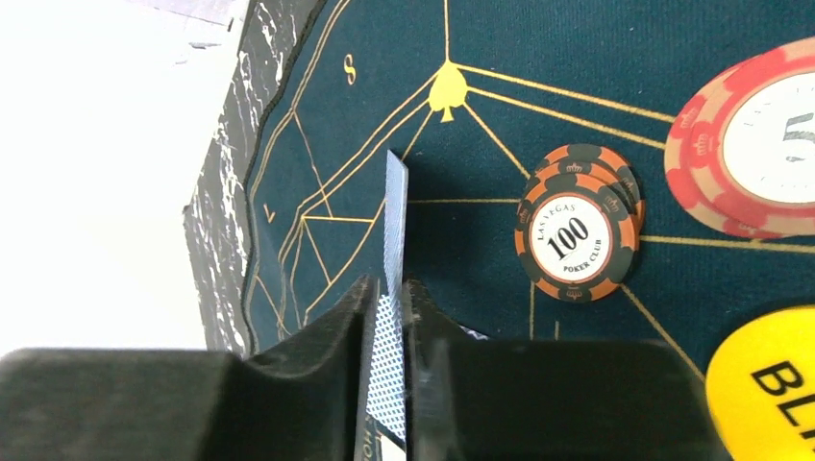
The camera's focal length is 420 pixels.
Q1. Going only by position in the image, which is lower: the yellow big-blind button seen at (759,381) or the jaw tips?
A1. the yellow big-blind button seen at (759,381)

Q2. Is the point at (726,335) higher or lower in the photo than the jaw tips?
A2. lower

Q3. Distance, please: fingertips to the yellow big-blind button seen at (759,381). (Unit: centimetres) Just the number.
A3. 11

